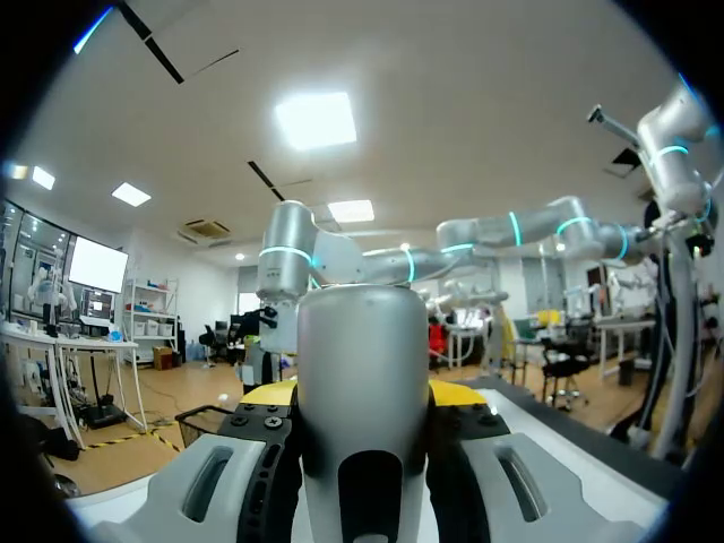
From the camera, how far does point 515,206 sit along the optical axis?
3106 mm

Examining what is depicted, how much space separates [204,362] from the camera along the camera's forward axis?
3.996 m

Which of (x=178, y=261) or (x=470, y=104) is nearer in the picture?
(x=470, y=104)

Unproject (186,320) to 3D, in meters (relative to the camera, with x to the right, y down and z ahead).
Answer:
(-3.845, 0.865, 3.959)

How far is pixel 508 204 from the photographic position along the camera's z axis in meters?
3.060

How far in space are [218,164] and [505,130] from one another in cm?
296.4

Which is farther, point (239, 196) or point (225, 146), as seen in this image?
point (239, 196)

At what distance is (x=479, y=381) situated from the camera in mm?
741

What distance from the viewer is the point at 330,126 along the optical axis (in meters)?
1.727

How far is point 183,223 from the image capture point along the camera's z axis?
10.280ft

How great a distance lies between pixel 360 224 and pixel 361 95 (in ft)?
8.230

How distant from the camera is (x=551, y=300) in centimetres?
380.6

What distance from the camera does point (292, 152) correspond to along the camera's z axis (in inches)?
82.53

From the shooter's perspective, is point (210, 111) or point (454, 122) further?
point (454, 122)

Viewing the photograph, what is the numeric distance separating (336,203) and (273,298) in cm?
305.8

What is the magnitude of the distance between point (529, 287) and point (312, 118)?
512.5 centimetres

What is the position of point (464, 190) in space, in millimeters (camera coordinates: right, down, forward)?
(1295, -1198, 2877)

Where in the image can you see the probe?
(362, 373)
